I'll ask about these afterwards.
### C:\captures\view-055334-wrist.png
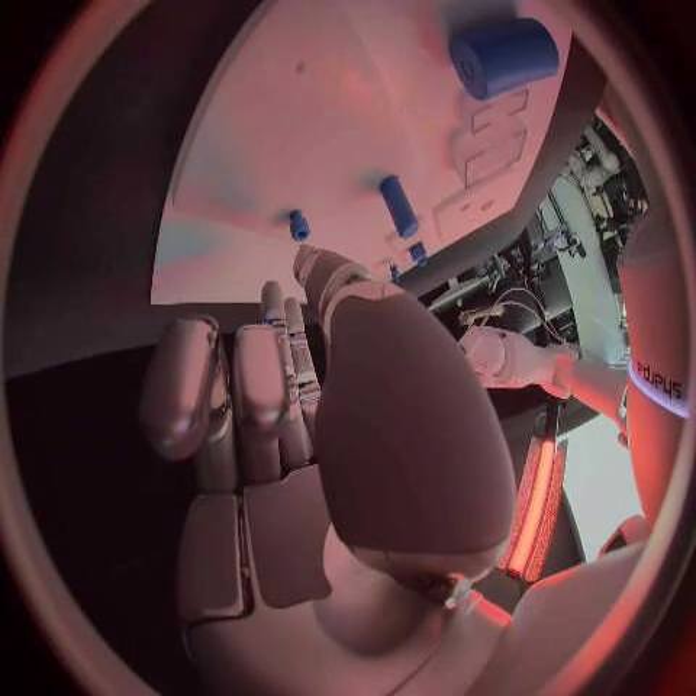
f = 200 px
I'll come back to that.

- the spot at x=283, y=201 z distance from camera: 4.6 inches
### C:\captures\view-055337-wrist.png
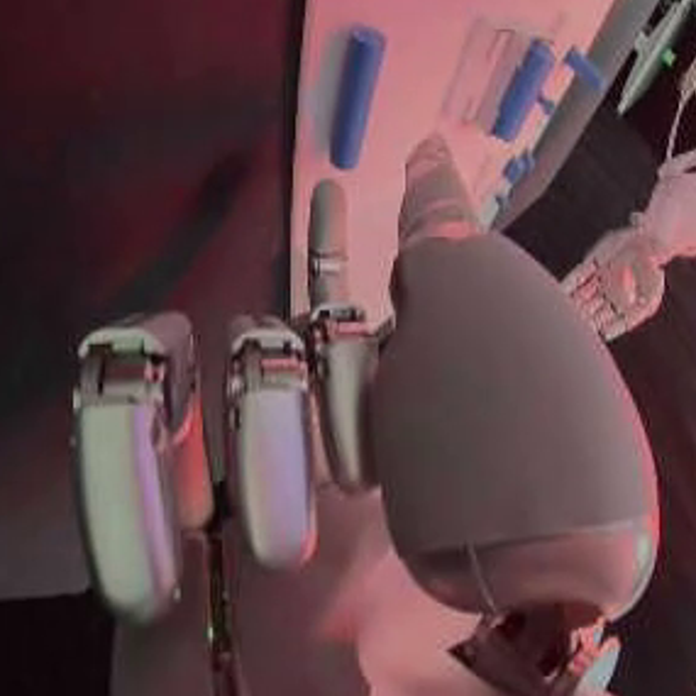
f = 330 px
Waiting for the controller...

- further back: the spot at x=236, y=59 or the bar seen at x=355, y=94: the bar seen at x=355, y=94
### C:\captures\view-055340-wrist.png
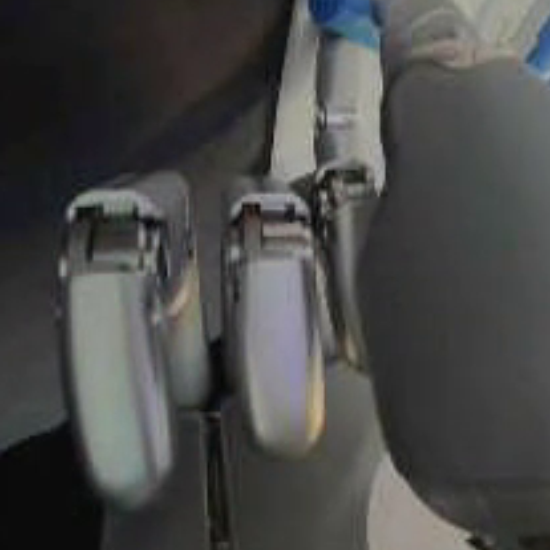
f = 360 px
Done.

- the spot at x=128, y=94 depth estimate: 4.4 inches
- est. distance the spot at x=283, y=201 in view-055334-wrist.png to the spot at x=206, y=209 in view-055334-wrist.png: 2.0 inches
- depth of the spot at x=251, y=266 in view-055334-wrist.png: 6.6 inches
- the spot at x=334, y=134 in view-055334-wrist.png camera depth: 3.4 inches
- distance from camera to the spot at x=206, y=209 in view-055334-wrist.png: 3.6 inches
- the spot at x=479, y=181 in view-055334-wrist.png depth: 6.3 inches
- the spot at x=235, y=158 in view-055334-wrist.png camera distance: 3.0 inches
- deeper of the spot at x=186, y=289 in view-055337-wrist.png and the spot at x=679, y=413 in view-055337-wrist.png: the spot at x=679, y=413 in view-055337-wrist.png
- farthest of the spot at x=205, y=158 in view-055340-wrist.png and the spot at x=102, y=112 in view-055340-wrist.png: the spot at x=205, y=158 in view-055340-wrist.png
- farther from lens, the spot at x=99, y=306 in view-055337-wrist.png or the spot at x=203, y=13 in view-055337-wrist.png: the spot at x=99, y=306 in view-055337-wrist.png
